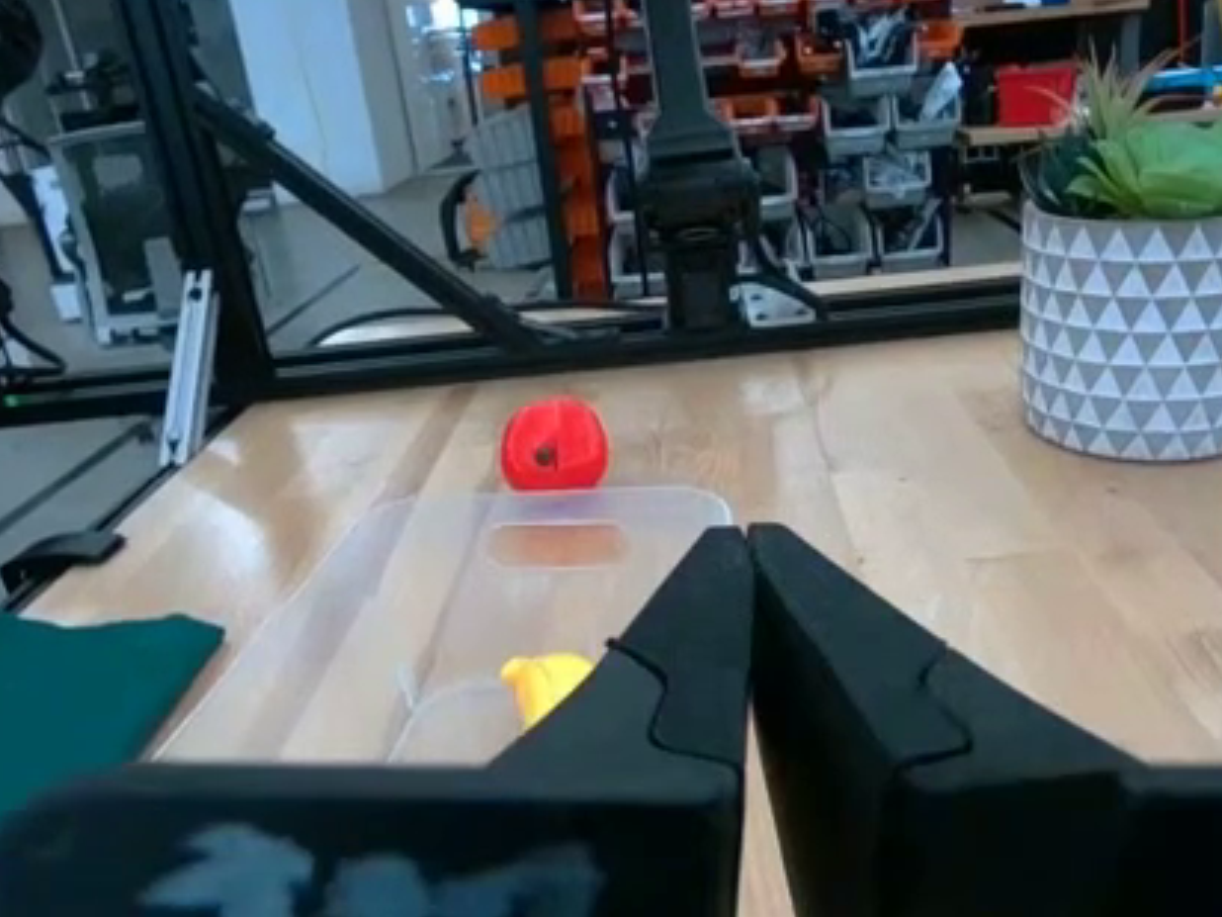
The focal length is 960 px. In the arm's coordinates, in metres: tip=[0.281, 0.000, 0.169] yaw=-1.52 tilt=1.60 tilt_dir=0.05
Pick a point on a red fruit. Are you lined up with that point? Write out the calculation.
Red fruit: at (550, 443)
Where the gripper would land, going straight down: below the picture
Offset right in the picture ≈ -0.079 m
Offset up in the picture ≈ 0.380 m
Picture right, in the arm's axes = (cos(yaw), sin(yaw)) = (cos(-1.52), sin(-1.52)) = (0.051, -0.999)
Picture up, in the arm's axes = (-sin(yaw), cos(yaw)) = (0.999, 0.051)
Move = offset right · picture right + offset up · picture up = -0.079 · (0.051, -0.999) + 0.380 · (0.999, 0.051) = (0.376, 0.098) m
Target = tip + move = (0.281, 0.000) + (0.376, 0.098) = (0.657, 0.098) m
Length of the move = √(0.376² + 0.098²) = 0.389 m
Lined up (within 0.02 m)? 0.389 ≥ 0.02, so no
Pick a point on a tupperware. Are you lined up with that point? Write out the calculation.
Tupperware: at (473, 589)
Where the gripper would land, going straight down: below the picture
Offset right in the picture ≈ -0.116 m
Offset up in the picture ≈ 0.307 m
Picture right, in the arm's axes = (cos(yaw), sin(yaw)) = (cos(-1.52), sin(-1.52)) = (0.051, -0.999)
Picture up, in the arm's axes = (-sin(yaw), cos(yaw)) = (0.999, 0.051)
Move = offset right · picture right + offset up · picture up = -0.116 · (0.051, -0.999) + 0.307 · (0.999, 0.051) = (0.301, 0.132) m
Target = tip + move = (0.281, 0.000) + (0.301, 0.132) = (0.582, 0.132) m
Length of the move = √(0.301² + 0.132²) = 0.329 m
Lined up (within 0.02 m)? 0.329 ≥ 0.02, so no
